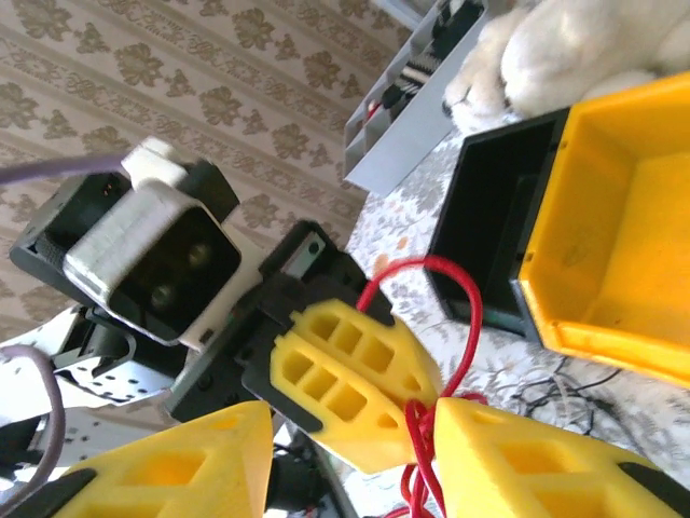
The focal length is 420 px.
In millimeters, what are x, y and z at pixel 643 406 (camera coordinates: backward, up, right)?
(-275, -97, 195)

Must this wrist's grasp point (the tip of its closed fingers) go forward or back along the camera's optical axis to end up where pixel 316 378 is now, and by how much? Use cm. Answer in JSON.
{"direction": "forward", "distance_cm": 5.3}

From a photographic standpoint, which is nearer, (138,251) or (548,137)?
(138,251)

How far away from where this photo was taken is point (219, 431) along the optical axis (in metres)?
0.076

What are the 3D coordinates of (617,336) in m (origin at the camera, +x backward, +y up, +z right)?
(-0.260, -0.048, 0.168)

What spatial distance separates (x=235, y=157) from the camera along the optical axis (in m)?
0.749

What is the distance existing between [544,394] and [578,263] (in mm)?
110

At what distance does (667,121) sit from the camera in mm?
275

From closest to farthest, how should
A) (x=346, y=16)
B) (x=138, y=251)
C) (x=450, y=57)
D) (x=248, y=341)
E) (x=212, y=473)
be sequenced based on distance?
(x=212, y=473), (x=138, y=251), (x=248, y=341), (x=450, y=57), (x=346, y=16)

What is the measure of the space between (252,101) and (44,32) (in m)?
0.311

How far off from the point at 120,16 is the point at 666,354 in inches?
31.27

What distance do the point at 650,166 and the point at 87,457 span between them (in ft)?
1.895

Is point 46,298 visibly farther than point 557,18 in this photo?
Yes

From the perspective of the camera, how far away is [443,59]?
21.13 inches

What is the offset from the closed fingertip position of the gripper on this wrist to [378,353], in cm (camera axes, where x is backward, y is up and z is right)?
(-5.6, 0.2, 1.0)

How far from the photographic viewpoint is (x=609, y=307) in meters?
0.313

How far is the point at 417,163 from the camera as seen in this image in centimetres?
64.6

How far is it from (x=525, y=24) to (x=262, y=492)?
15.77 inches

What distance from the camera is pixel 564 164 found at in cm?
30.0

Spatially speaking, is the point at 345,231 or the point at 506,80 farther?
the point at 345,231

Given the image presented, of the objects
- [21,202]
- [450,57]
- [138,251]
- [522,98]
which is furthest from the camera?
[21,202]

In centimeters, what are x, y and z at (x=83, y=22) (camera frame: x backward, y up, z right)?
(-62.8, 35.6, -39.9)

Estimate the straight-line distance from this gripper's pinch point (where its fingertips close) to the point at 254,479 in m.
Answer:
0.024

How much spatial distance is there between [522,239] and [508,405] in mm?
151

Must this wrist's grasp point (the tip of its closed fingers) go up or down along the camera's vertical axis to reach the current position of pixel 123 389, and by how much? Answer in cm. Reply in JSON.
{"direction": "down", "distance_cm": 4.7}

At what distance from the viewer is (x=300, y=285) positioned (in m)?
0.170

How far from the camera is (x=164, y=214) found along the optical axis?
131 millimetres
